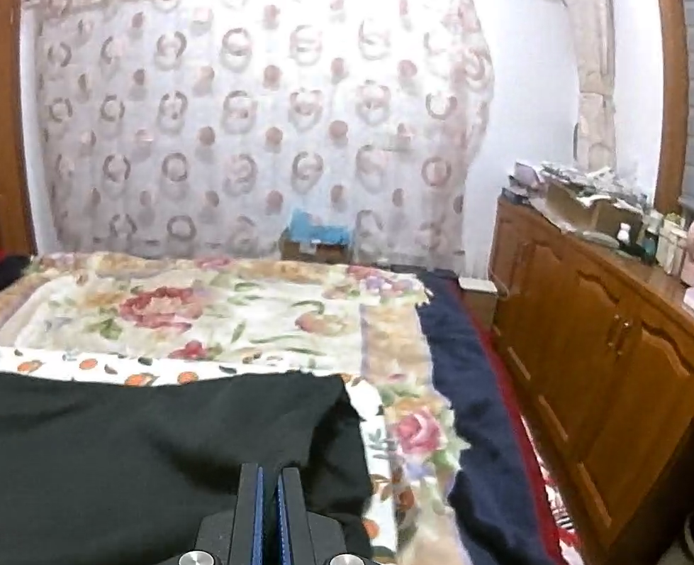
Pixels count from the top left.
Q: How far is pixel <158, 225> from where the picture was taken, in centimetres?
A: The depth of pixel <158, 225> is 207.6 cm.
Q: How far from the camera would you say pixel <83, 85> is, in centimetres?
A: In this image, the depth of pixel <83, 85> is roughly 177.5 cm.
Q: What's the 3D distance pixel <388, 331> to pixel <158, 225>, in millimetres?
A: Pixel <158, 225> lies at a distance from pixel <388, 331> of about 1498 mm.
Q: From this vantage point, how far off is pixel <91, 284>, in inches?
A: Pixel <91, 284> sits 48.0 in from the camera.
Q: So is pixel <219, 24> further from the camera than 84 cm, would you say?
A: Yes.
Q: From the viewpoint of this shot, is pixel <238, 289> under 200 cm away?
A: Yes.
